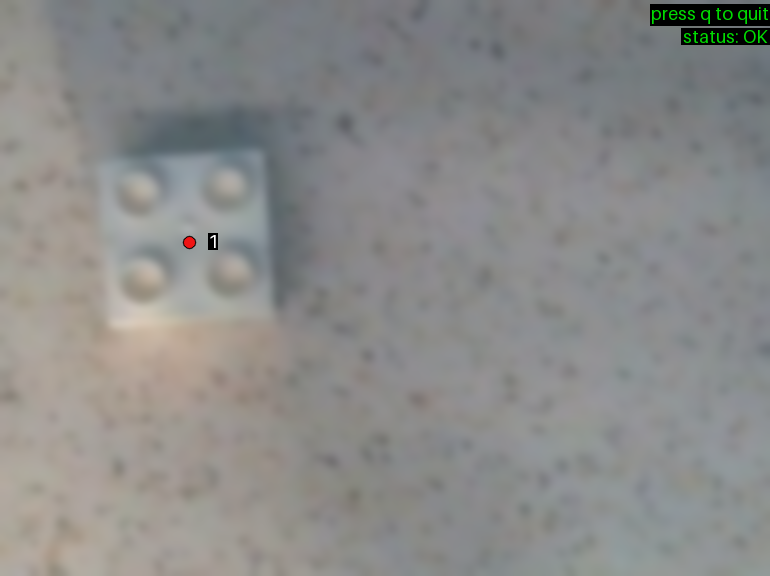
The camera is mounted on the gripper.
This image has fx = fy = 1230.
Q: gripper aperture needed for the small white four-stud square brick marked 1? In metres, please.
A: 0.031 m.
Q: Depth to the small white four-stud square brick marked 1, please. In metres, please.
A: 0.230 m.
